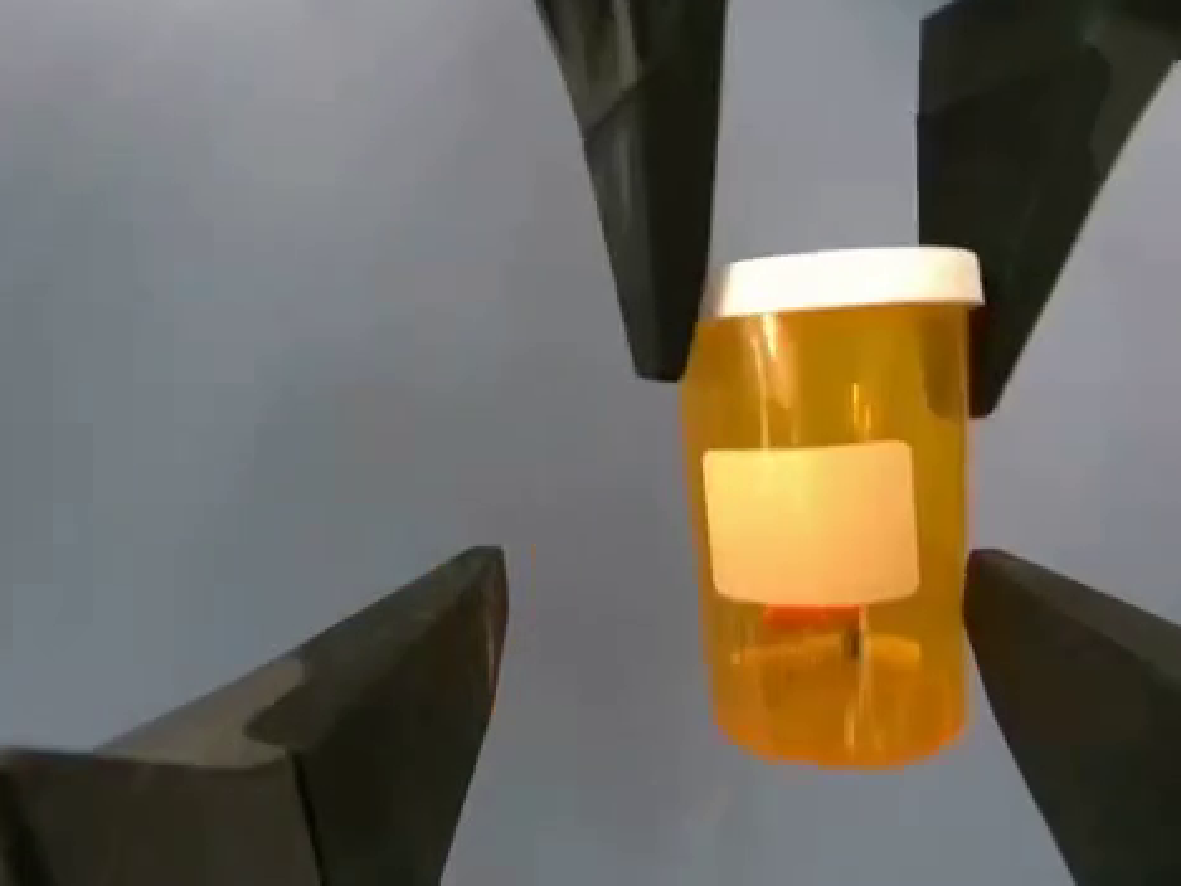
| object width the white-capped orange bottle @ <822, 391> (mm) | 36 |
| the white-capped orange bottle @ <822, 391> overall length (mm) | 64 |
| range to the white-capped orange bottle @ <822, 391> (mm) | 100 |
| d(the white-capped orange bottle @ <822, 391>, the white cap @ <867, 278>) (mm) | 15 |
